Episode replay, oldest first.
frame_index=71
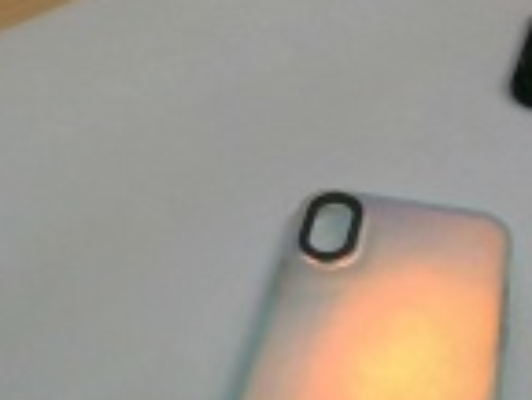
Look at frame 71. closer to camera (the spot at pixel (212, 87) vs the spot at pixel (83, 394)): spot at pixel (83, 394)
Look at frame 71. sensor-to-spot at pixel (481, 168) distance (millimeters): 309
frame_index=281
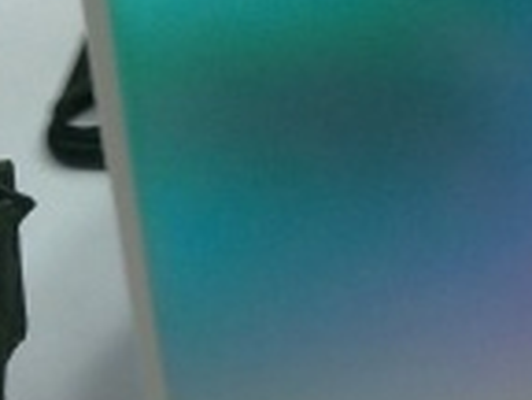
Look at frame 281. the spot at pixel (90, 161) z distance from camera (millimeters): 277
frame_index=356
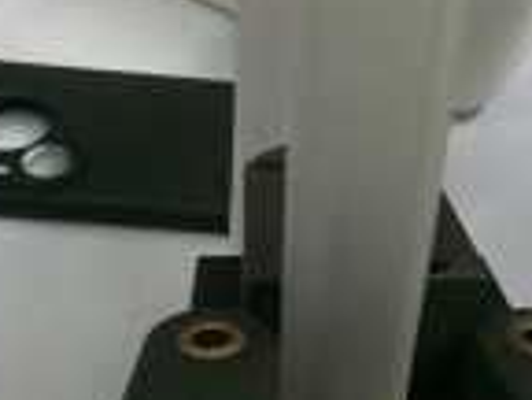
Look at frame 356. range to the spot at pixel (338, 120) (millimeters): 64
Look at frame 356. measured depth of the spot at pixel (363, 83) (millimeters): 62
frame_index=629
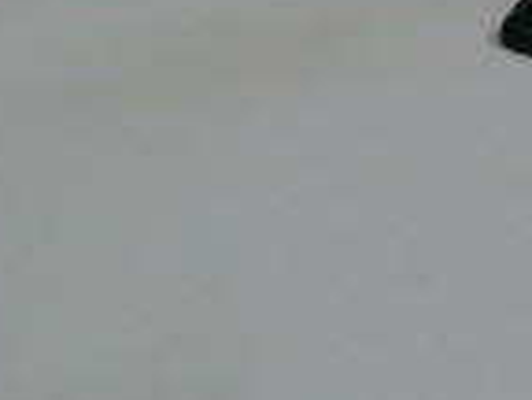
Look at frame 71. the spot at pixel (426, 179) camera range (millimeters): 305
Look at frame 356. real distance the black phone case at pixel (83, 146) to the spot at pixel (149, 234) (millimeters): 42
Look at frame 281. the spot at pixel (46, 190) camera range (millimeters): 274
